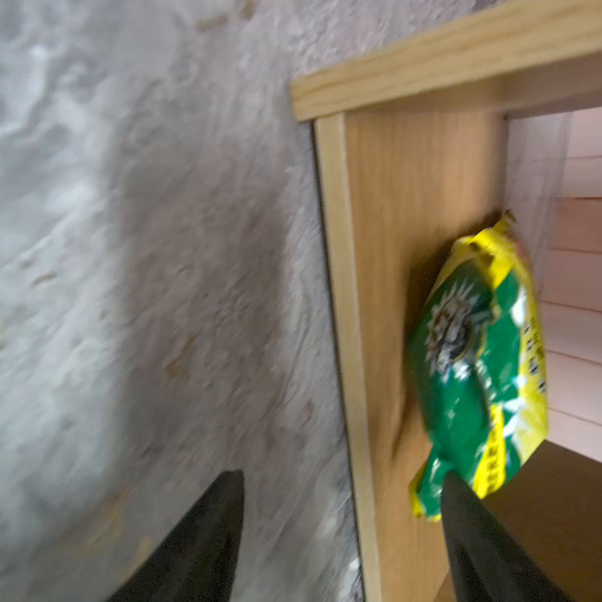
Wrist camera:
**On which side, left or right, of the fingers is the crinkly yellow-green fertilizer bag near (477, 356)?**
Right.

**how far ahead of the gripper tips is the crinkly yellow-green fertilizer bag near (477, 356) along its axis
Use meters.**
0.039m.

**For the hand to aim right at the crinkly yellow-green fertilizer bag near (477, 356), up or down according to its camera?**
Up.

